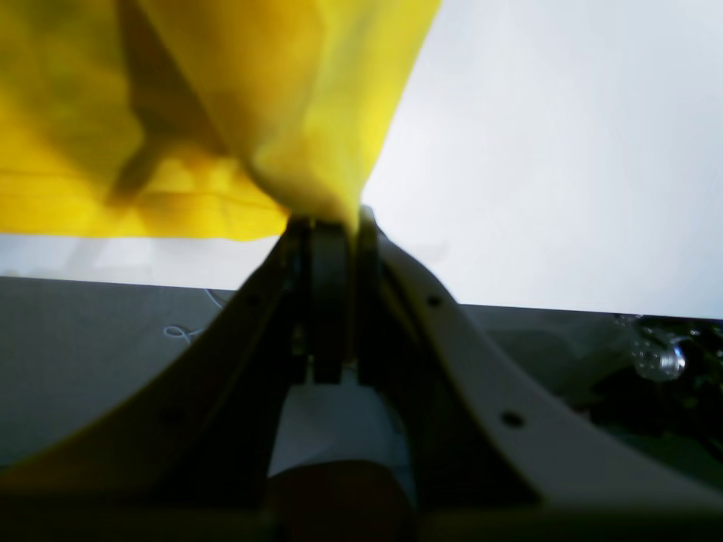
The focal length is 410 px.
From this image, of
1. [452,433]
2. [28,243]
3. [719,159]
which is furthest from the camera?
[719,159]

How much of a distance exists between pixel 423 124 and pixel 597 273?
15.4 cm

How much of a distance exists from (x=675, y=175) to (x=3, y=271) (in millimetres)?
288

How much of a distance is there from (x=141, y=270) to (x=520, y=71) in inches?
6.17

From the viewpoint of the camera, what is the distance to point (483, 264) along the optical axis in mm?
209

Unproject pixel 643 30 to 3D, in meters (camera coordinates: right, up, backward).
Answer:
(0.099, 0.084, -0.148)

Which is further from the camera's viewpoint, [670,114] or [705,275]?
[705,275]

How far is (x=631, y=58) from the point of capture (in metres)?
0.154

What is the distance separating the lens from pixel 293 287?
9.0 centimetres

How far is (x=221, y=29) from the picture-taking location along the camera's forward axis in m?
0.100

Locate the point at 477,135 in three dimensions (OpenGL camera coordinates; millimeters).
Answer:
(44, 51, -159)

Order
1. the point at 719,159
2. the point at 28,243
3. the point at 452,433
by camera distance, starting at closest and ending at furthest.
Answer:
1. the point at 452,433
2. the point at 28,243
3. the point at 719,159

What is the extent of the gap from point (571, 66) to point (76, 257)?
0.192 m

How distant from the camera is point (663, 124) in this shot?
7.07 inches

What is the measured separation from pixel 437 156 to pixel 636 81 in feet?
0.265

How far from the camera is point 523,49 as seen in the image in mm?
141

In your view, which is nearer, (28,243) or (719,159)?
(28,243)

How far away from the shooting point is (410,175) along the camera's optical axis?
16.2 cm

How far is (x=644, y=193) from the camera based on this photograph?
0.674ft

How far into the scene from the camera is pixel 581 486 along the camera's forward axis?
0.159ft

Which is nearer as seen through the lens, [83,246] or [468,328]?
[468,328]

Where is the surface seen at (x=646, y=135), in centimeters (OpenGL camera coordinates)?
(12.1, 5.8, -18.1)

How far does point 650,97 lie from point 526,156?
53mm
